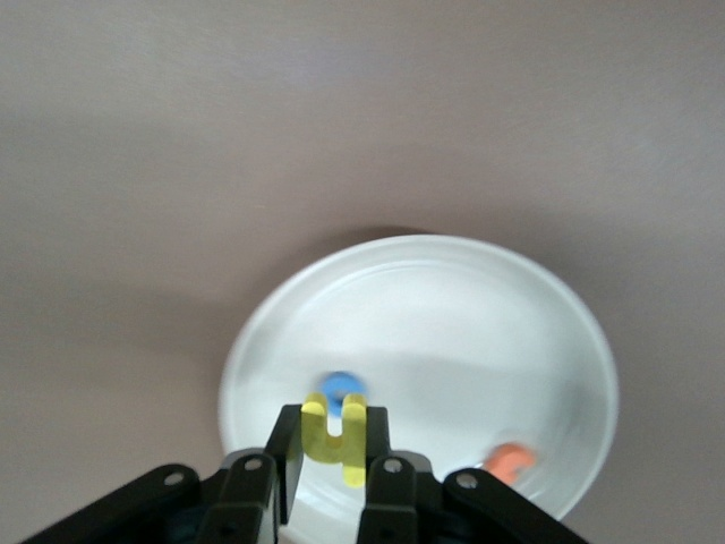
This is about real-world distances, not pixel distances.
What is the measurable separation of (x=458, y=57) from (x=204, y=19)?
11.6 cm

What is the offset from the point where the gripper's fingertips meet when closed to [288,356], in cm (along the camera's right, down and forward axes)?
(-3.0, -1.6, 6.7)

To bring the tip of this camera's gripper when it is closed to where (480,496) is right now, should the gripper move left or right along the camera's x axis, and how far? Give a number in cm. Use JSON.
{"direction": "right", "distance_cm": 3.8}

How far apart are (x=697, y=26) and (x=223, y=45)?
21.1 centimetres

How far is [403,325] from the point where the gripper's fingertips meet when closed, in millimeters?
79

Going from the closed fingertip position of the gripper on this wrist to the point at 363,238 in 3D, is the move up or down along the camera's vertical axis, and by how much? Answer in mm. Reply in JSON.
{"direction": "up", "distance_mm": 77}

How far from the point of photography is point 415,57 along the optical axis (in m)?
0.198

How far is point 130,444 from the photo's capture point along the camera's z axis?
260 millimetres

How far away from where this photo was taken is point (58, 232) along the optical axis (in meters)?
0.225

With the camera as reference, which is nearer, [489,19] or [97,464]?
[489,19]

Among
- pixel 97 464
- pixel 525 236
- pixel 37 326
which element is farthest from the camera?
pixel 97 464

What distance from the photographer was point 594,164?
20.9cm

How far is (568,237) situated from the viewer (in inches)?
8.64

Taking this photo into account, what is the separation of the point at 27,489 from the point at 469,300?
293mm

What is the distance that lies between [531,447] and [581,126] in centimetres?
17.2

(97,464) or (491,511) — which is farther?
(97,464)

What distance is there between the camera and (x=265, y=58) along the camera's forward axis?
200 millimetres

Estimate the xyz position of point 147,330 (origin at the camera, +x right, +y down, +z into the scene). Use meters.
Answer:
(-0.119, 0.031, 0.239)

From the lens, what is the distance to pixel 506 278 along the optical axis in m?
0.210

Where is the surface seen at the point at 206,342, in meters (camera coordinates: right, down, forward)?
(-0.087, 0.038, 0.240)

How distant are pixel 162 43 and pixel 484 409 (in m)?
0.244

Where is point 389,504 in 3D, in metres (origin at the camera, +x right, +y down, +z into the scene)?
(0.005, 0.052, 0.097)

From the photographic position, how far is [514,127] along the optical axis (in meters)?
0.206

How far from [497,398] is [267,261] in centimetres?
14.5

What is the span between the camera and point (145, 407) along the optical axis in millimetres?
253

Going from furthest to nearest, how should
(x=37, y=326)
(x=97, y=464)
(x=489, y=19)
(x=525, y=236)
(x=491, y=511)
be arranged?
1. (x=97, y=464)
2. (x=37, y=326)
3. (x=525, y=236)
4. (x=489, y=19)
5. (x=491, y=511)

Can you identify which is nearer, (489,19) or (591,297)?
(489,19)
